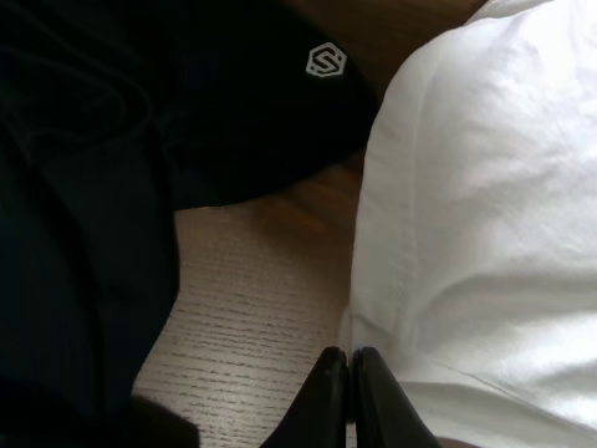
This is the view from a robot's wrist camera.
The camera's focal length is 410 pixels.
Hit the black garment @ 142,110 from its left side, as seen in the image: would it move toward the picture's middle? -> Yes
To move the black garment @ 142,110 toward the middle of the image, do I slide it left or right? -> Right
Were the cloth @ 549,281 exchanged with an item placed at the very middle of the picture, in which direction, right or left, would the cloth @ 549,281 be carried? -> Left
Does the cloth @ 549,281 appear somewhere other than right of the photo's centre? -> No
